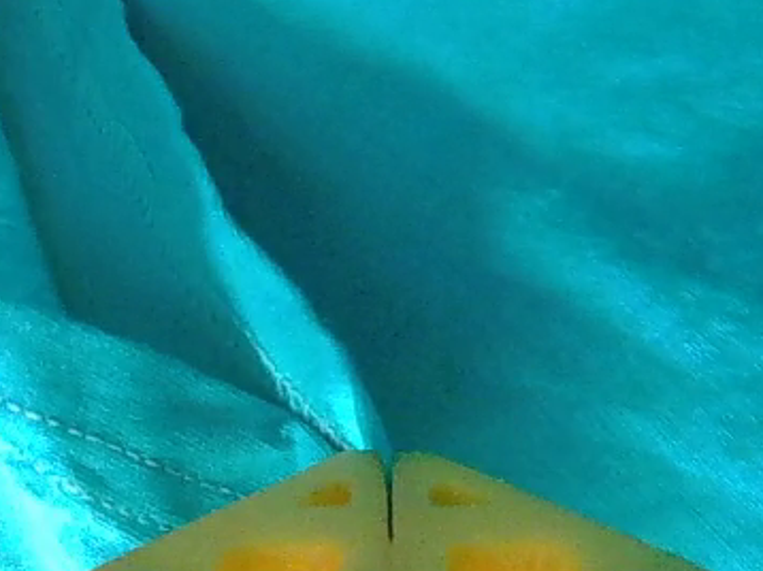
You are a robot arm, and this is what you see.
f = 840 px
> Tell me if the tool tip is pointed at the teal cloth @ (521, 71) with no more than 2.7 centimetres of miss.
no
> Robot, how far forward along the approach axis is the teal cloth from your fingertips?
Something like 5 centimetres.
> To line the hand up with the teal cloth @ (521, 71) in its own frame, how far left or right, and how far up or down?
Go 2 centimetres to the right and 3 centimetres up.
